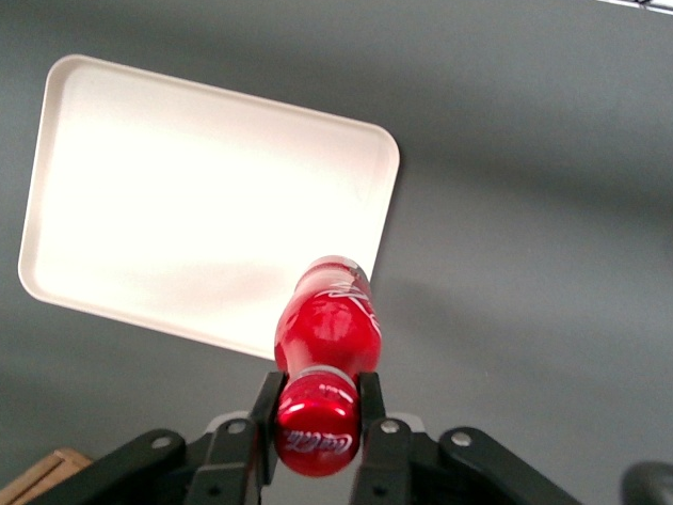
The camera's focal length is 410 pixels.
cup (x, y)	Not in the image.
can see the red cap	True.
